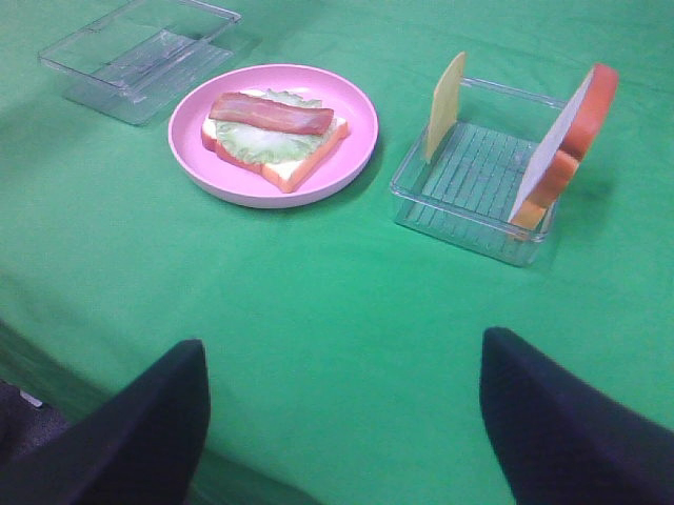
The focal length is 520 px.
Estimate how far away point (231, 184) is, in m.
0.496
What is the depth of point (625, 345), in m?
0.395
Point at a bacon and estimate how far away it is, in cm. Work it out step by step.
Location: (239, 107)
Endpoints: (213, 103), (329, 124)
Size in the image = √((329 - 213)² + (124 - 103)²) = 118 px
True size ≈ 12.0 cm
Distance = focal length · true size / size in the image = 520 · 12.0 / 118 = 52.9 cm
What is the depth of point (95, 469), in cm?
6.9
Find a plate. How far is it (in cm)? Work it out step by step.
Location: (235, 184)
Endpoints: (169, 136), (376, 136)
Size in the image = 376 - 169 = 207 px
True size ≈ 20.1 cm
Distance = focal length · true size / size in the image = 520 · 20.1 / 207 = 50.5 cm
